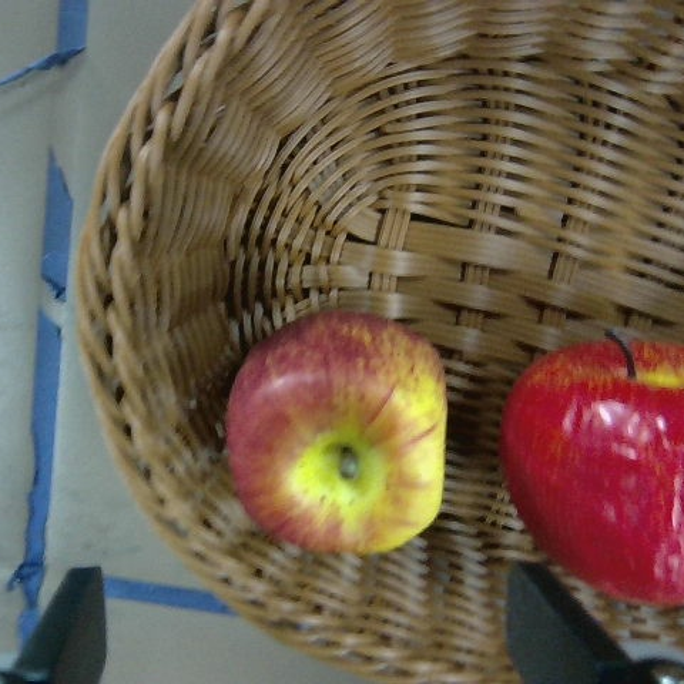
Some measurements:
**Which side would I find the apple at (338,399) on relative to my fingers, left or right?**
For the apple at (338,399), it's right.

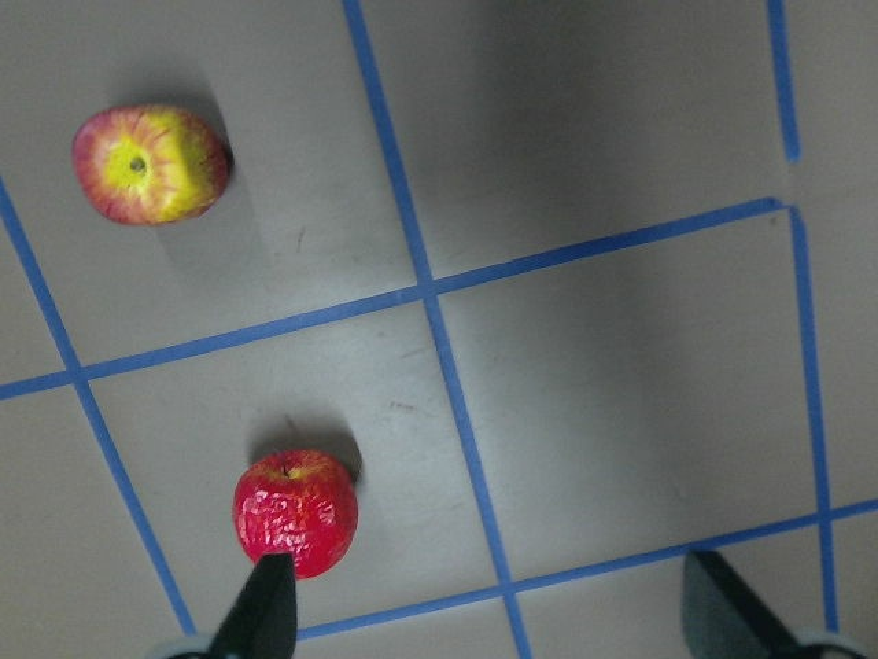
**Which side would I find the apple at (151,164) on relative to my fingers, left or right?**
For the apple at (151,164), it's left.

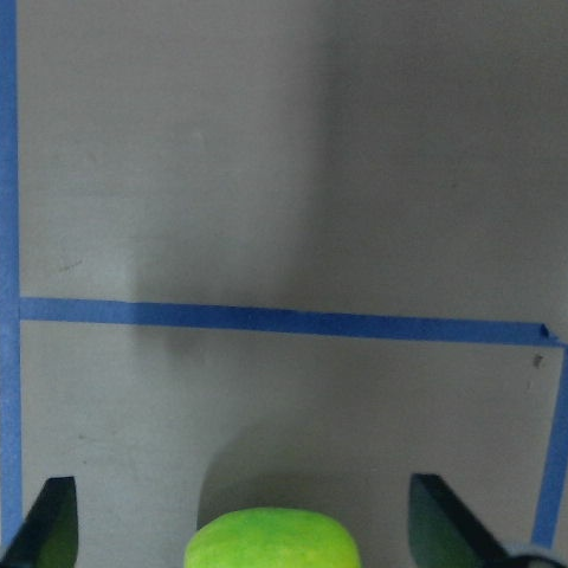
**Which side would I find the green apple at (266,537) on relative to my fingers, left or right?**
For the green apple at (266,537), it's right.

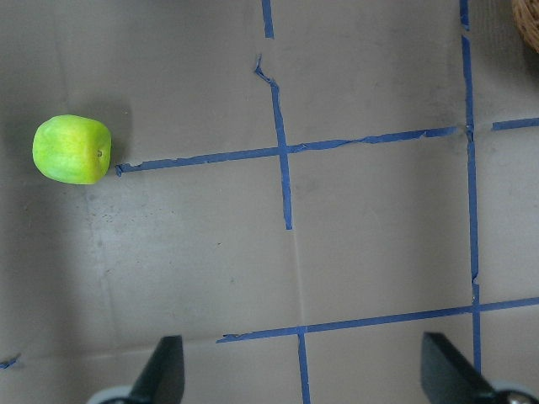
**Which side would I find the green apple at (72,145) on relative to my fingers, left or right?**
For the green apple at (72,145), it's left.

